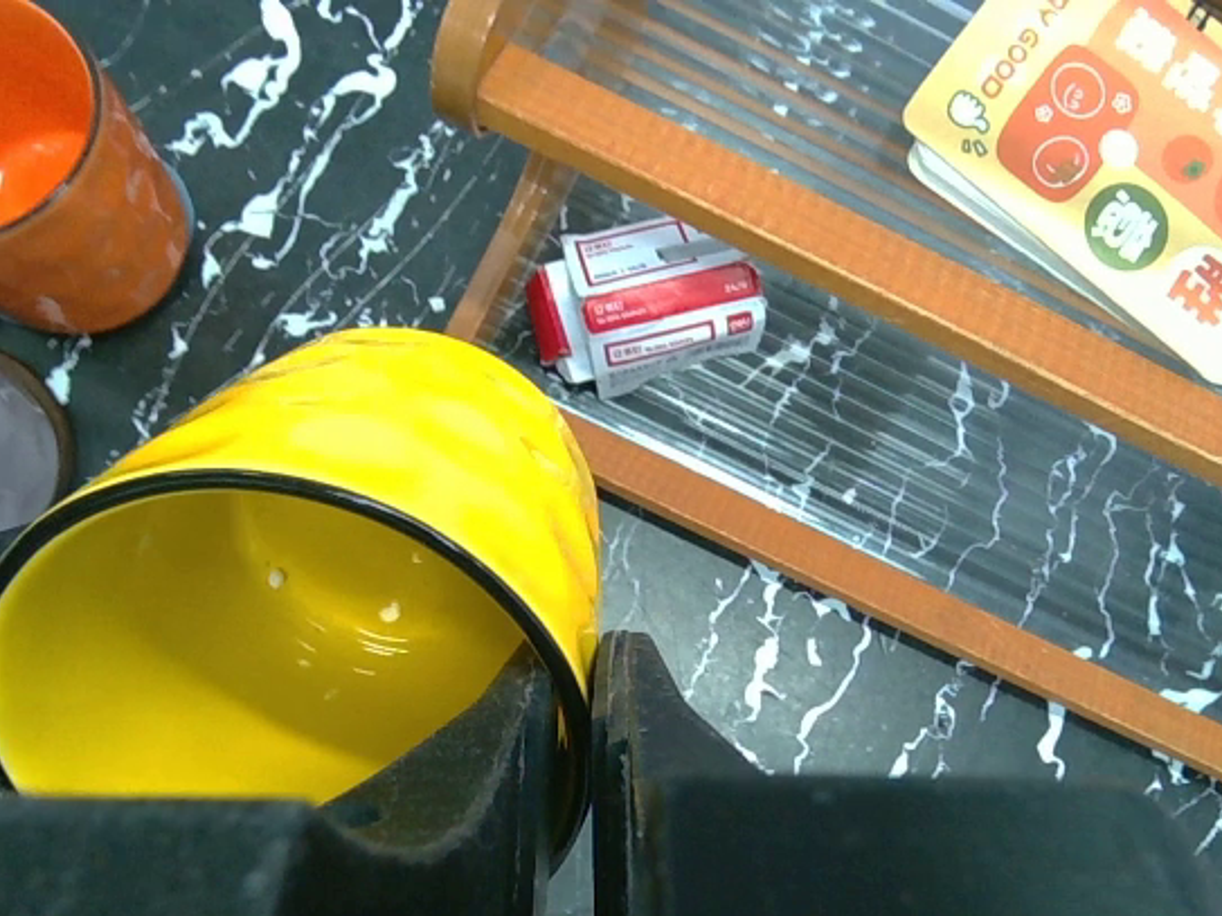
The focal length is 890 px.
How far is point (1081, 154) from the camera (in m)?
0.217
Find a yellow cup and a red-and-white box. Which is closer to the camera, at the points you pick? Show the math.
Yellow cup: at (298, 579), depth: about 17.5 cm
Red-and-white box: at (653, 298), depth: about 33.1 cm
Compare the depths: 17.5 < 33.1
Closer: yellow cup
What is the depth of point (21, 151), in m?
0.334
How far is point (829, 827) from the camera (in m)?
0.033
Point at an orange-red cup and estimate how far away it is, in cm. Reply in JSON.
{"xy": [48, 208], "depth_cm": 26.2}
